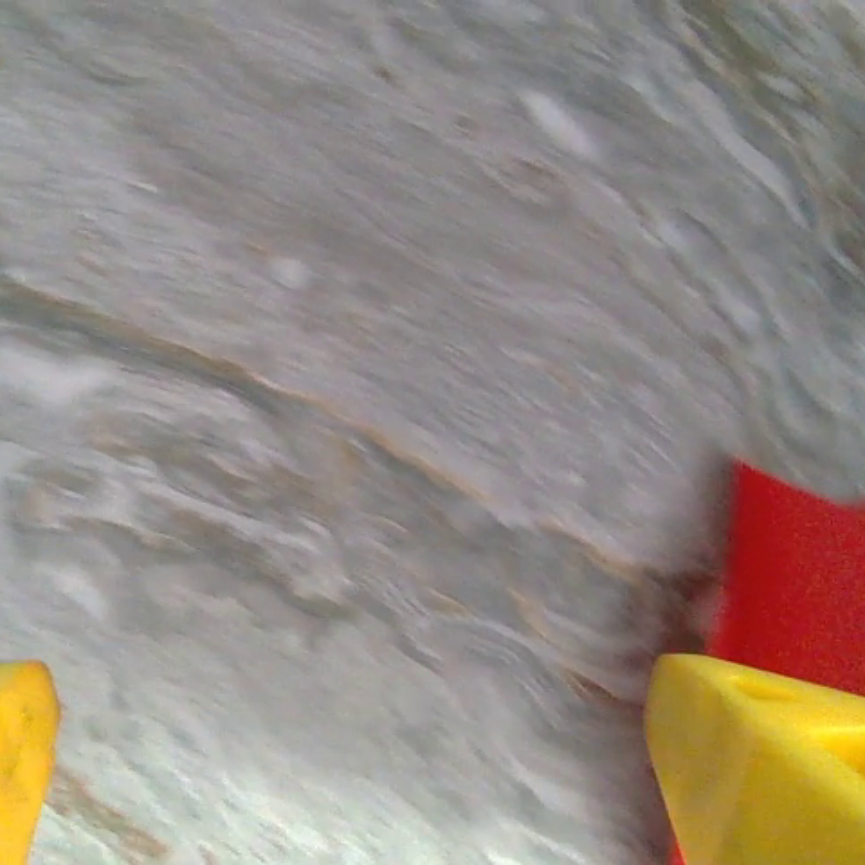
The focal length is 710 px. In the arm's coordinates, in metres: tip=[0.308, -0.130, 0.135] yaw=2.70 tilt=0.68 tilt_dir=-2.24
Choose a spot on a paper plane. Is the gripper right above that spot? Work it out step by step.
Paper plane: pixel (808, 577)
Spot straight below the gripper: (275, 638)
Offset right in the image: about 0.169 m
Offset up in the image: about 0.018 m
Image right, in the arm's axes = (cos(yaw), sin(yaw)) = (cos(2.70), sin(2.70)) = (-0.904, 0.427)
Image up, in the arm's axes = (-sin(yaw), cos(yaw)) = (-0.427, -0.904)
Move = offset right * image right + offset up * image up = 0.169 * (-0.904, 0.427) + 0.018 * (-0.427, -0.904) = (-0.160, 0.056) m
Target = tip + move = (0.308, -0.130) + (-0.160, 0.056) = (0.148, -0.074) m
Length of the move = sqrt((-0.160)^2 + 0.056^2) = 0.170 m
Lined up (within 0.02 m)? 0.170 >= 0.02, so no
